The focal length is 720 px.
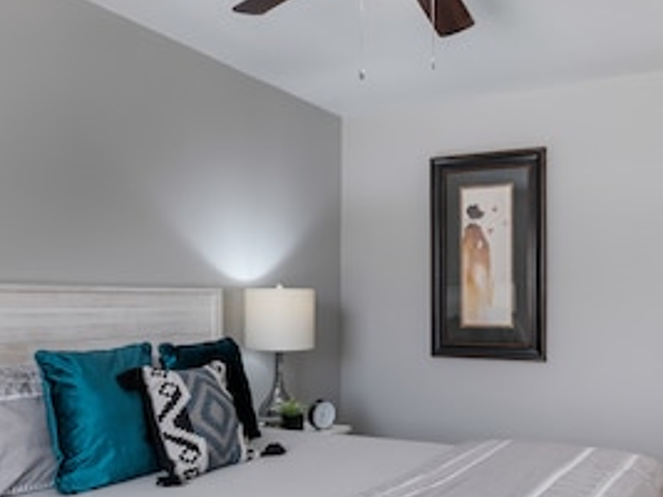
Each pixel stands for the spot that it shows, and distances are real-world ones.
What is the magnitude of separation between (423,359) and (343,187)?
1236 mm

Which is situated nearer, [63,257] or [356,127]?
[63,257]

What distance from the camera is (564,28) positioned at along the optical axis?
3.22 meters

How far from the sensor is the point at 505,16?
3.10m

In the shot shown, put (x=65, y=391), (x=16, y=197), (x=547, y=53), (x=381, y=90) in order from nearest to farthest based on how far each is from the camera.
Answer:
(x=65, y=391), (x=16, y=197), (x=547, y=53), (x=381, y=90)

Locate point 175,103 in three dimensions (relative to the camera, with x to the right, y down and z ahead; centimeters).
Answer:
(-72, -67, 348)

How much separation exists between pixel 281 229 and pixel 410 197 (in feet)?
2.83

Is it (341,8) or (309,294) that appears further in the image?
(309,294)

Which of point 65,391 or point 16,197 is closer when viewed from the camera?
point 65,391

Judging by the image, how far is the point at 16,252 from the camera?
2.76 metres

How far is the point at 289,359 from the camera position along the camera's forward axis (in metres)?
4.13

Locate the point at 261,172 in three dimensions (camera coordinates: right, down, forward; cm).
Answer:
(-37, -40, 401)

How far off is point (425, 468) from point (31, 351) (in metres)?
1.50

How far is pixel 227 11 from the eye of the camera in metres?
3.13

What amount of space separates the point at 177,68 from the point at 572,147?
2133 millimetres

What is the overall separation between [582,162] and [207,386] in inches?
98.5

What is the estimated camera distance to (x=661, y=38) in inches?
130

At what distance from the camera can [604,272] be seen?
382 centimetres

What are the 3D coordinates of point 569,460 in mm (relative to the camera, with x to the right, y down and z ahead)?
(793, 706, 2288)

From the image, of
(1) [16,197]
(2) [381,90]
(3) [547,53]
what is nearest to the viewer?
(1) [16,197]

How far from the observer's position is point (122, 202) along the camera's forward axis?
10.5 ft

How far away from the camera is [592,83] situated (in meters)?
3.93

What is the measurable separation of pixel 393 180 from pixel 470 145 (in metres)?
0.53
